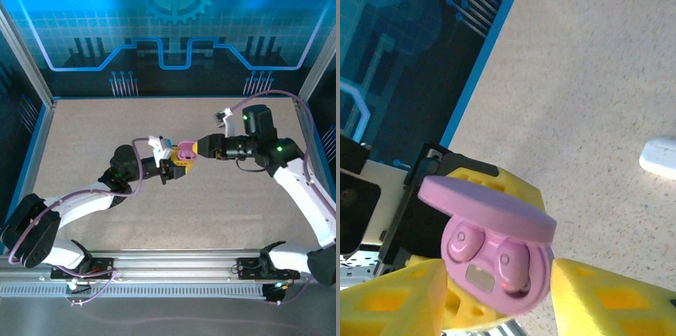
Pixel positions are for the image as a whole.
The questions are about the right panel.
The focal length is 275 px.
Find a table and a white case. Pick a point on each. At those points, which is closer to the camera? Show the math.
Table: at (605, 84), depth: about 43.8 cm
White case: at (669, 157), depth: about 32.1 cm
Depths: 32.1 < 43.8
Closer to the camera: white case
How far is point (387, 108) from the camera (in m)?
0.711
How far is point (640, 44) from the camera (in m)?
0.410
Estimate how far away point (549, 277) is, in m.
0.111
